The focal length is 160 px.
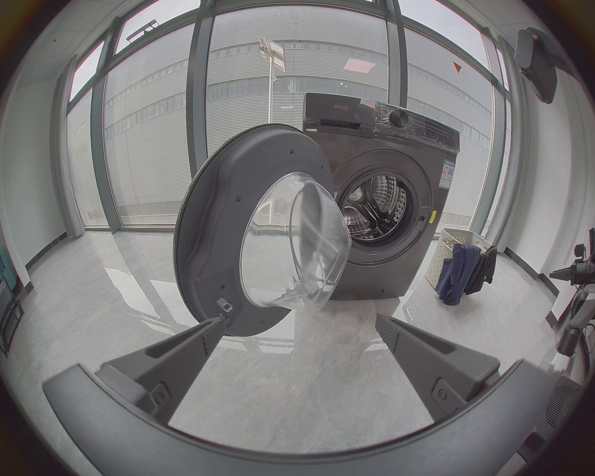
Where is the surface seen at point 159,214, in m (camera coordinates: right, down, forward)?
(-1.394, -0.232, 1.321)

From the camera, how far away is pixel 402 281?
69.3 centimetres

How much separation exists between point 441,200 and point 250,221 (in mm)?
698

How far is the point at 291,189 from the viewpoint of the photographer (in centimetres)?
25.9

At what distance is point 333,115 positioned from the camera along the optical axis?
15.28 inches

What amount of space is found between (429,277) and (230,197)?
1201 mm

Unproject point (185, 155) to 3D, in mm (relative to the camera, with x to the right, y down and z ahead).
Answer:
(-914, -676, 1067)

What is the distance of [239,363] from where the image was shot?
0.479 metres

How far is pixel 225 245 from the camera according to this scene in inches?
7.84

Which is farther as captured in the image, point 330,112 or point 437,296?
point 437,296

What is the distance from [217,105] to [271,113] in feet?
1.430

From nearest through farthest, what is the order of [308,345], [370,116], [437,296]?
[370,116] → [308,345] → [437,296]

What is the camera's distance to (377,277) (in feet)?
2.234

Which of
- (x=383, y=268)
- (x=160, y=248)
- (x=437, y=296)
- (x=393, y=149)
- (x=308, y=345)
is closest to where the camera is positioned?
(x=393, y=149)

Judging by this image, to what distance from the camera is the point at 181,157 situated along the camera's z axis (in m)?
1.073

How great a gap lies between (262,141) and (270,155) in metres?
0.023

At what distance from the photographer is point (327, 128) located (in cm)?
41.5

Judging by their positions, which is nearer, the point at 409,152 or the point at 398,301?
the point at 409,152

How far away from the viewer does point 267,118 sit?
0.992 metres

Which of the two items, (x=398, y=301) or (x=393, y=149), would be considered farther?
(x=398, y=301)

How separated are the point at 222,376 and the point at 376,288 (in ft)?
2.466

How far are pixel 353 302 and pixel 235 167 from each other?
796 millimetres

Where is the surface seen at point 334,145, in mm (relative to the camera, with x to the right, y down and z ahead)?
(112, -278, 438)
